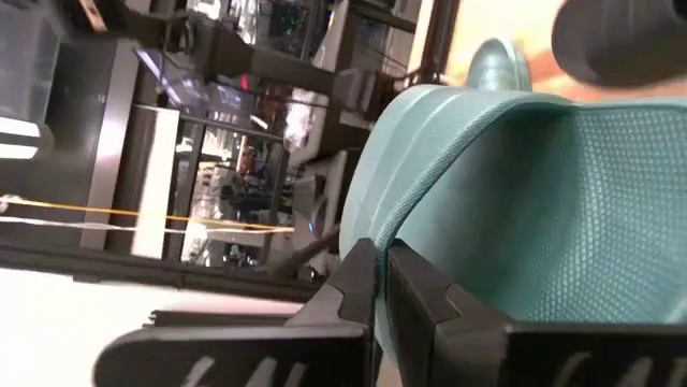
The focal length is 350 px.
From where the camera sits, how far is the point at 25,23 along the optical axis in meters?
2.58

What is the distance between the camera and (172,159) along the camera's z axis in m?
3.14

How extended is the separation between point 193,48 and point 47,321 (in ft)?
11.16

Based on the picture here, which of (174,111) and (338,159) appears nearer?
(338,159)

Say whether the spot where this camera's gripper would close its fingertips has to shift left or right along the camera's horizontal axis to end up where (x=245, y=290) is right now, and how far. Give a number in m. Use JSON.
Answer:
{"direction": "left", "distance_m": 0.185}

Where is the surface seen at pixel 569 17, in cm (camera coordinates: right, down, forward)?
(17.2, -13.8, 27.1)

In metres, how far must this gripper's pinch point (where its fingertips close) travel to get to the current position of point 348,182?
0.91

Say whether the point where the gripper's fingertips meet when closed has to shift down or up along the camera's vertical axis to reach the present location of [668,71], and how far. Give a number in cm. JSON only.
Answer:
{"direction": "up", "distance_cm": 9.3}

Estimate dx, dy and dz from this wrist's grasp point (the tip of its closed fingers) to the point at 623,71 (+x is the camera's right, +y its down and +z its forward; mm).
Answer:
(168, -99, 117)

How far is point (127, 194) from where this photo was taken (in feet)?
9.95

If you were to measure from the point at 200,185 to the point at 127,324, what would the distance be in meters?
1.34

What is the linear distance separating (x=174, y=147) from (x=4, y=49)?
126.1 centimetres

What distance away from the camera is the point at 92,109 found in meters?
2.92

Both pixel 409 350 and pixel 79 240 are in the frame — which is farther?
pixel 79 240

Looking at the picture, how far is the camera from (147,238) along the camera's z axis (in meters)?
3.15

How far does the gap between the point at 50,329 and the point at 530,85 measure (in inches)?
147.59

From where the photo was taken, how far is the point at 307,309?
6.4 centimetres

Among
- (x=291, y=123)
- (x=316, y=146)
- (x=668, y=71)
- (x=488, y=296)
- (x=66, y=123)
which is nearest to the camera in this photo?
(x=488, y=296)

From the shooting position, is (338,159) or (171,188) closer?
(338,159)

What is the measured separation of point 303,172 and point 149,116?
2.41 meters

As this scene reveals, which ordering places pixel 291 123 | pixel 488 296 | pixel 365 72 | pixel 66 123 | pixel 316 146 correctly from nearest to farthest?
1. pixel 488 296
2. pixel 365 72
3. pixel 316 146
4. pixel 291 123
5. pixel 66 123

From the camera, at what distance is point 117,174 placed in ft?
9.79

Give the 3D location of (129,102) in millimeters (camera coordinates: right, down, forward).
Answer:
(-1909, -787, 2993)

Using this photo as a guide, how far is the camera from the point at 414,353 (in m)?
0.07

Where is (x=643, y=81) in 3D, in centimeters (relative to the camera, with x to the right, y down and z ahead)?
(19.5, -7.5, 23.0)

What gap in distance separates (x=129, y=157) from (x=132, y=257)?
117.00 inches

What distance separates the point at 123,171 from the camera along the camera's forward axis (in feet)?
9.90
